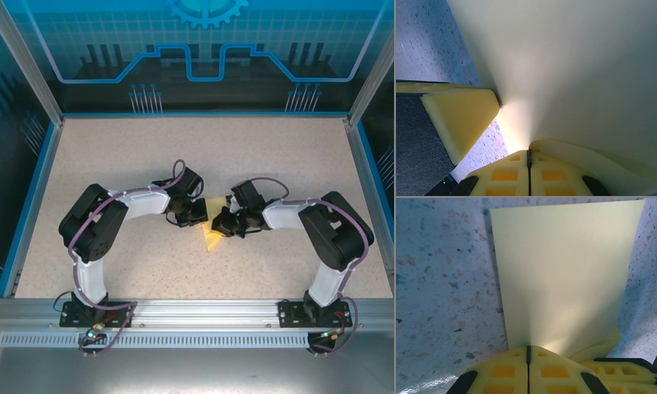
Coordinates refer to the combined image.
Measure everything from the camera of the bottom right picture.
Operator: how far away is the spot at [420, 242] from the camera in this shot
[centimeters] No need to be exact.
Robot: Approximately 5 cm.
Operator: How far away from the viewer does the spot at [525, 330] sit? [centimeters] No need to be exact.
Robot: 9 cm.
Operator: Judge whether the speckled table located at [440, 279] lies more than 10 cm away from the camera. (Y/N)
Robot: N
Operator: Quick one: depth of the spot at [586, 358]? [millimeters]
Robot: Its depth is about 127 mm.
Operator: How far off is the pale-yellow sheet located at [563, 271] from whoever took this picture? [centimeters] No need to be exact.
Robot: It's 8 cm away.
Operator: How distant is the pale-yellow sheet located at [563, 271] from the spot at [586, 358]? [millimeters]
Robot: I get 82 mm.
